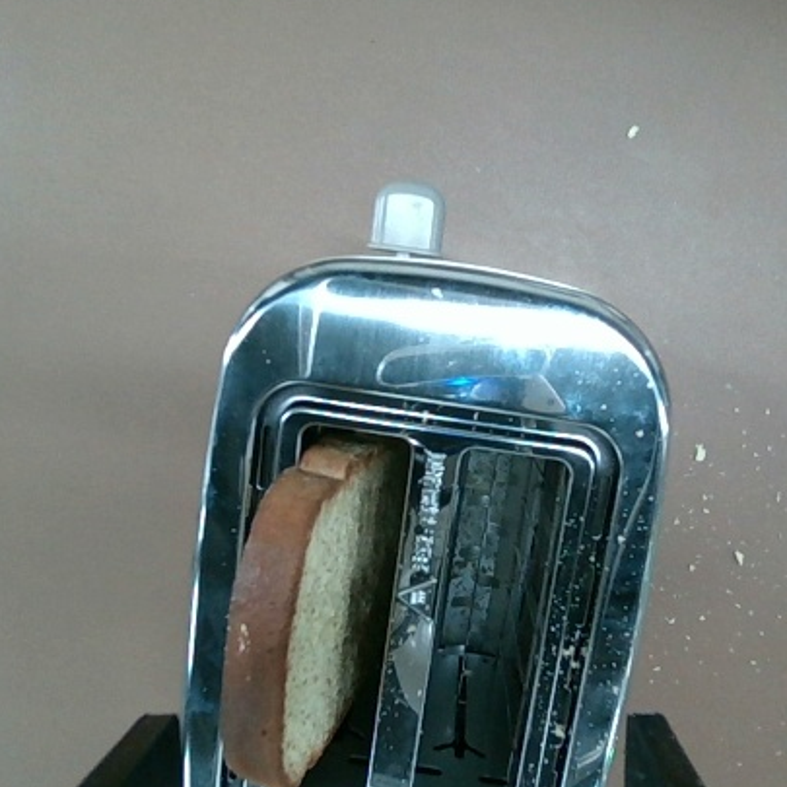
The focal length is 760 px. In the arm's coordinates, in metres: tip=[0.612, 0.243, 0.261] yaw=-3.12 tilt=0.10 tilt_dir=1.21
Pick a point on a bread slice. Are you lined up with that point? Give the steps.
Bread slice: at (315, 574)
Spot straight below the gripper: (432, 587)
Gap right in the picture ≈ -0.032 m
Gap up in the picture ≈ 0.015 m
Picture right, in the arm's axes = (cos(yaw), sin(yaw)) = (cos(-3.12), sin(-3.12)) = (-1.000, -0.022)
Picture up, in the arm's axes = (-sin(yaw), cos(yaw)) = (0.022, -1.000)
Move = gap right × picture right + gap up × picture up = -0.032 × (-1.000, -0.022) + 0.015 × (0.022, -1.000) = (0.032, -0.014) m
Target = tip + move = (0.612, 0.243) + (0.032, -0.014) = (0.644, 0.229) m
Length of the move = √(0.032² + (-0.014)²) = 0.035 m
Lined up (within 0.02 m)? 0.035 ≥ 0.02, so no
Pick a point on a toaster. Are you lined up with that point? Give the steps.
Toaster: at (457, 782)
Spot straight below the gripper: (432, 587)
Gap right in the picture ≈ 0.006 m
Gap up in the picture ≈ -0.089 m
Picture right, in the arm's axes = (cos(yaw), sin(yaw)) = (cos(-3.12), sin(-3.12)) = (-1.000, -0.022)
Picture up, in the arm's axes = (-sin(yaw), cos(yaw)) = (0.022, -1.000)
Move = gap right × picture right + gap up × picture up = 0.006 × (-1.000, -0.022) + (-0.089) × (0.022, -1.000) = (-0.008, 0.089) m
Target = tip + move = (0.612, 0.243) + (-0.008, 0.089) = (0.604, 0.332) m
Length of the move = √((-0.008)² + 0.089²) = 0.089 m
Lined up (within 0.02 m)? 0.089 ≥ 0.02, so no
